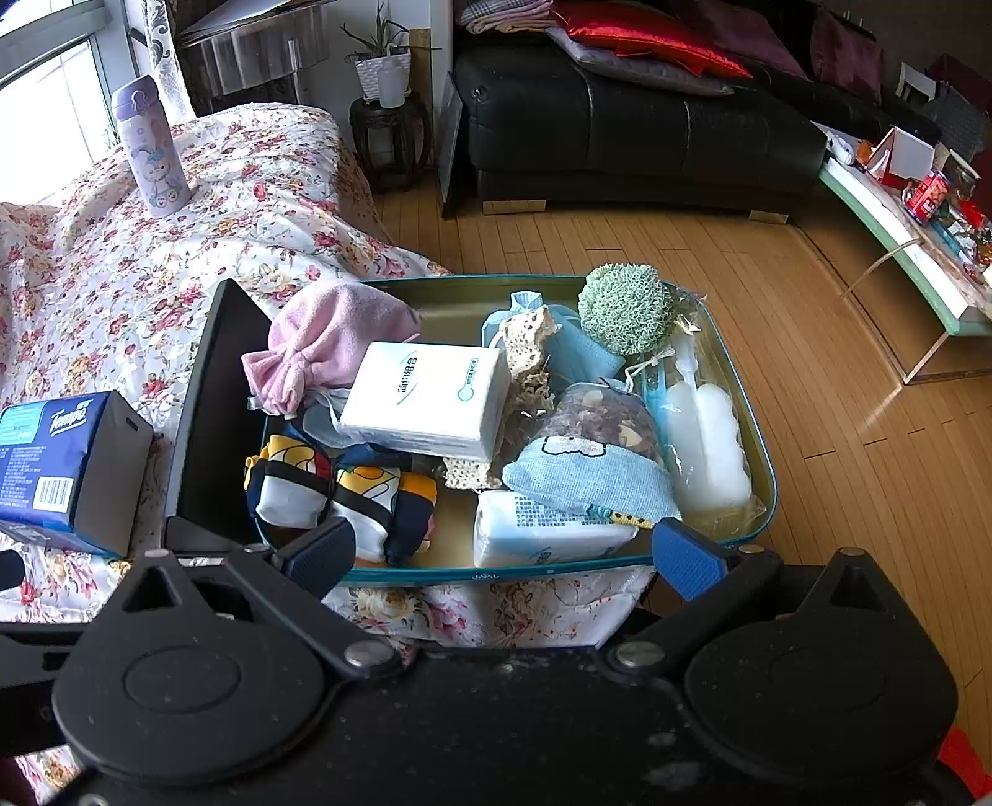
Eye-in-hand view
* **width of the green fuzzy ball:** 6 cm.
* **farther target (the green fuzzy ball, the wrapped tissue packet):** The green fuzzy ball.
* **the teal tray-the light blue knit pouch closer to camera:** The light blue knit pouch.
* **depth of the pink cloth:** 23 cm.
* **distance from camera to the white tissue pack:** 20 cm.
